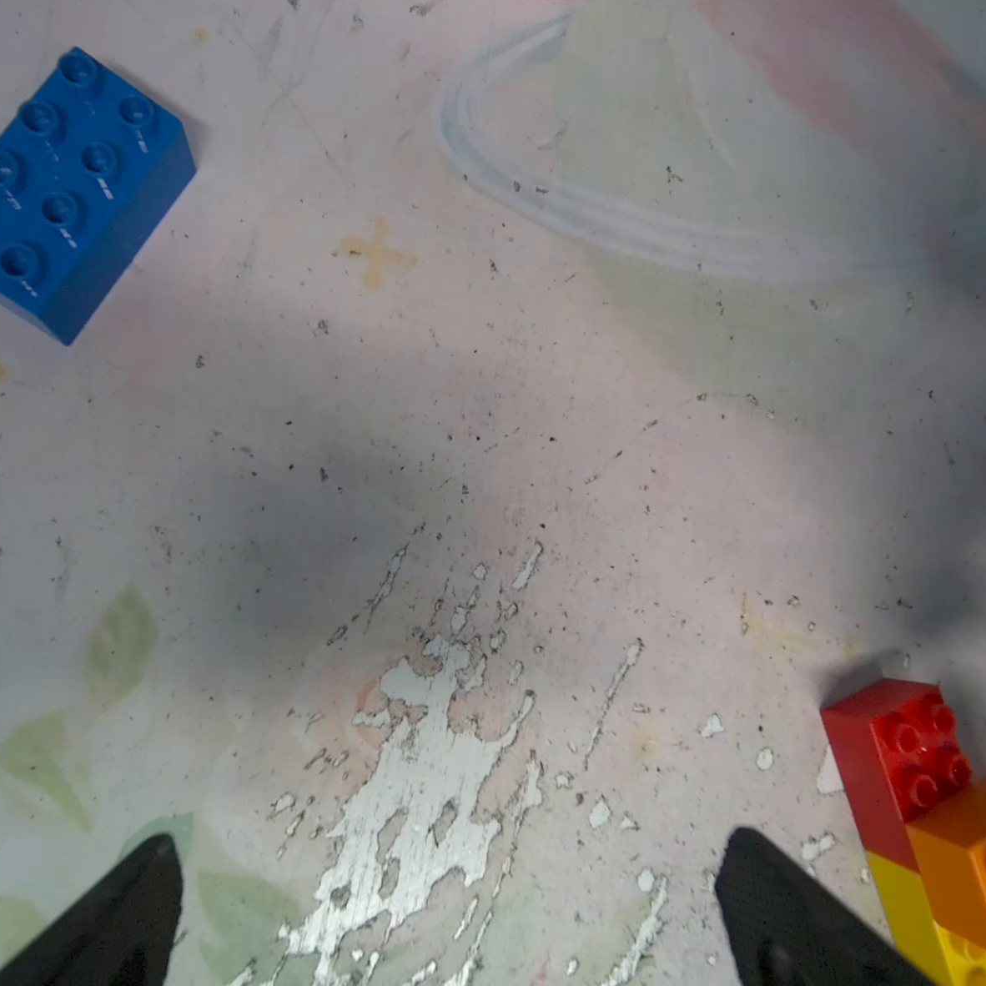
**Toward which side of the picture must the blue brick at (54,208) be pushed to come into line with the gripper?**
Right.

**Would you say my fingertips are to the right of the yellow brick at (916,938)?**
No.

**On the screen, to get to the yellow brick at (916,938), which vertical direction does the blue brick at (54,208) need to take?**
Down.

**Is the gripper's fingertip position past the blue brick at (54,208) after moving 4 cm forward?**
No.

